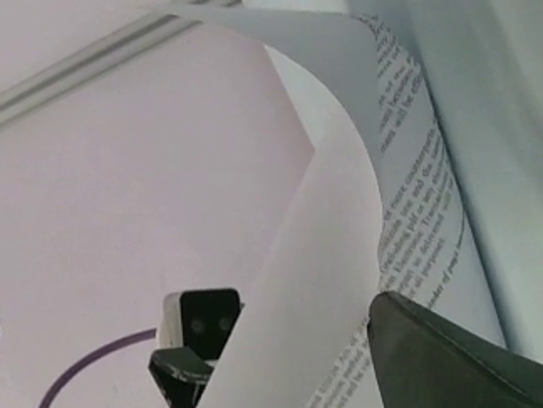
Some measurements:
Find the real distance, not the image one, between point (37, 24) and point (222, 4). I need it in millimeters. 210 mm
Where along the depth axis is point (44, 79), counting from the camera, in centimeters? 74.9 cm
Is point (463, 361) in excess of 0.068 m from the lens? yes
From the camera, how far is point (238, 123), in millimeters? 766 mm
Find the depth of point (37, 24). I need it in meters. 0.656 m
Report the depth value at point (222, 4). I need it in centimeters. 75.1 cm
